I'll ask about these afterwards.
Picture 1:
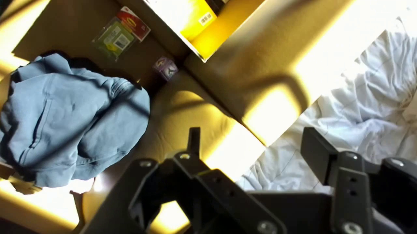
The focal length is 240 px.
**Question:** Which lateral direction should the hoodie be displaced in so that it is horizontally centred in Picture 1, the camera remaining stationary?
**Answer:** right

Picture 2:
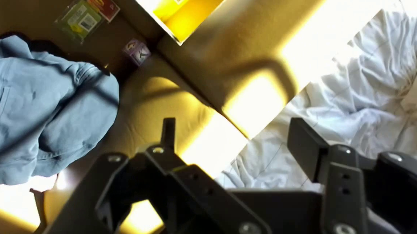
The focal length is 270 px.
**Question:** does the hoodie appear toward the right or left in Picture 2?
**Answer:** left

